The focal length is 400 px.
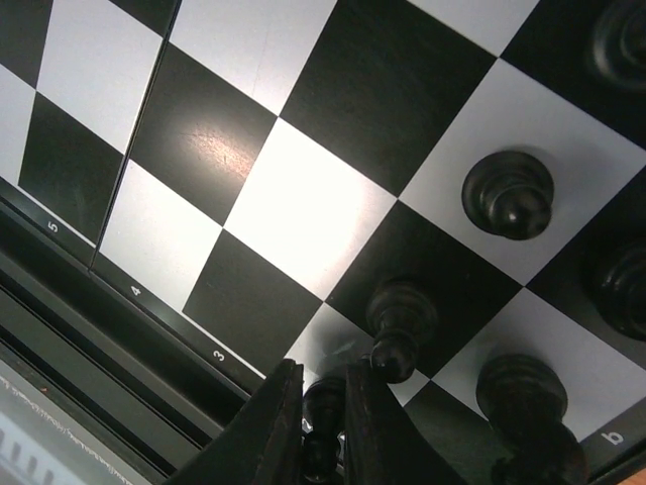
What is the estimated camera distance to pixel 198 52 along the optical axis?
0.088 metres

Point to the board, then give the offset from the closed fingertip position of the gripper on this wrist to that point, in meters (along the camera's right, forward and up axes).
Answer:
(303,217), offset (-0.006, -0.003, 0.039)

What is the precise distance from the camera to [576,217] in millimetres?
74

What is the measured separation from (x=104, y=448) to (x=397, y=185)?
18.0cm

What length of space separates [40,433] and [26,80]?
0.545ft

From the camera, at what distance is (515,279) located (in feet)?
0.266

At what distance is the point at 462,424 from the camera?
0.315 ft

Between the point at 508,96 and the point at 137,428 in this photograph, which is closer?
the point at 508,96

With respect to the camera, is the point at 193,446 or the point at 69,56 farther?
the point at 193,446

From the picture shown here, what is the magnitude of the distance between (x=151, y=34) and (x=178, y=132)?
0.022 meters

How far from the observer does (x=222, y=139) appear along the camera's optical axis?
0.304ft

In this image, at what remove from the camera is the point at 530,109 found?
0.233ft

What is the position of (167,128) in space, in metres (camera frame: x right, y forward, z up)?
(-0.038, 0.097, 0.028)

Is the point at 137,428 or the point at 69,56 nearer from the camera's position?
the point at 69,56

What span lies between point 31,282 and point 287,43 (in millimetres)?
148

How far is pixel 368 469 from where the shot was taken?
0.177ft

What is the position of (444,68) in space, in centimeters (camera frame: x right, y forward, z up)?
(2.3, 7.4, 3.2)

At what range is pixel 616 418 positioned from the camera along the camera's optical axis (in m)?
0.084
